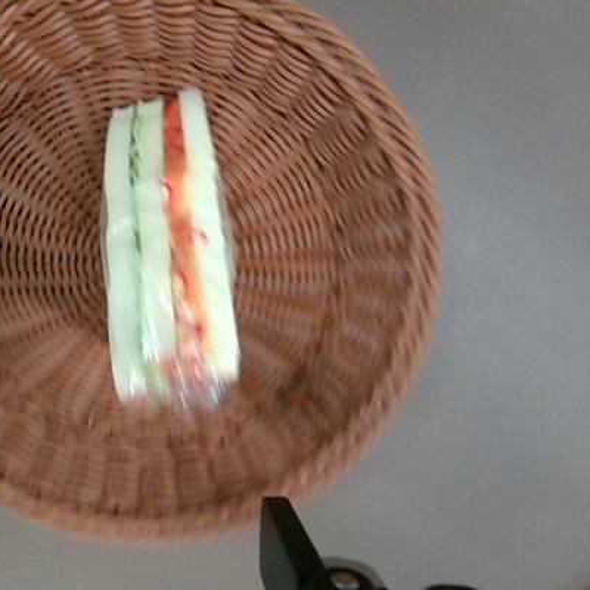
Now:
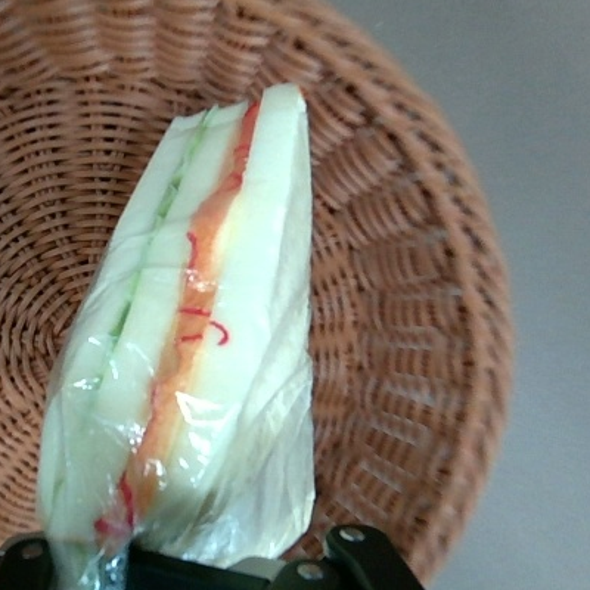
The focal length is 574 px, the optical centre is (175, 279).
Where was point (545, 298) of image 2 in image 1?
[468, 135]
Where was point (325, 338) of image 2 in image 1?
[303, 211]
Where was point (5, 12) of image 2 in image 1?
[12, 41]
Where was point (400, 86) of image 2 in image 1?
[296, 9]
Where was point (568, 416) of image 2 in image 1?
[513, 222]
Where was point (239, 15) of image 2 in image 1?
out of view
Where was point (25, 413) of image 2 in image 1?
[102, 325]
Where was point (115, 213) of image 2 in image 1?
hidden
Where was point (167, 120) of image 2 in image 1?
[143, 83]
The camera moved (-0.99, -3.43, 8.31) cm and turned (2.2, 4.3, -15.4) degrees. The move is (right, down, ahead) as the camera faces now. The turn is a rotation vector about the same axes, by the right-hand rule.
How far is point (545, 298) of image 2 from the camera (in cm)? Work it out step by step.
Same point in image 1: (468, 135)
Lens distortion: small
Corrected for the turn = (468, 135) rotated by (-2.2, -4.3, 15.4) degrees = (438, 236)
Shift in x = 438 - 545 = -107 px
Pixels from centre = 438 - 175 = 263 px
Depth = (focal length * move right - pixels from centre * move ahead) / shift = (574 * (-0.99) - 263 * 8.31) / (-107) = (-568.26 - 2185.53) / (-107) = -2753.79 / (-107) = 25.7 cm
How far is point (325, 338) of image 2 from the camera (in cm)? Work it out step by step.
Same point in image 1: (303, 211)
Lens distortion: small
Corrected for the turn = (303, 211) rotated by (-2.2, -4.3, 15.4) degrees = (269, 264)
Shift in y = 264 - 338 = -74 px
Pixels from centre = 264 - 279 = -15 px
Depth = (focal length * move down - pixels from centre * move ahead) / shift = (574 * (-3.43) - (-15) * 8.31) / (-74) = (-1968.82 - (-124.65)) / (-74) = -1844.17 / (-74) = 24.9 cm
